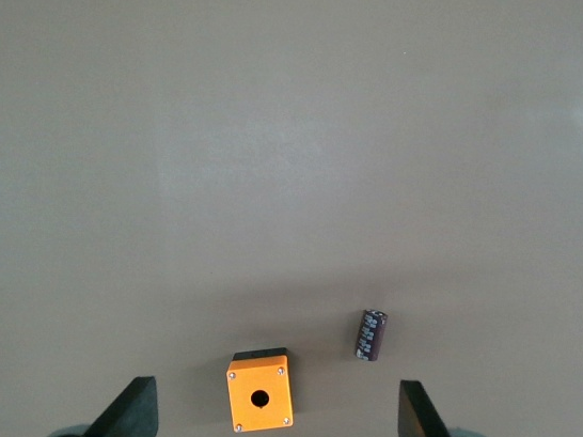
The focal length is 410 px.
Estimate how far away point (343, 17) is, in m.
0.525
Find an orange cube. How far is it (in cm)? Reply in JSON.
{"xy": [258, 394], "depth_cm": 50.6}
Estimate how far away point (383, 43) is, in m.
0.529
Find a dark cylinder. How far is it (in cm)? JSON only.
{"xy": [373, 334], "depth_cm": 53.1}
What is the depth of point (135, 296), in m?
0.539
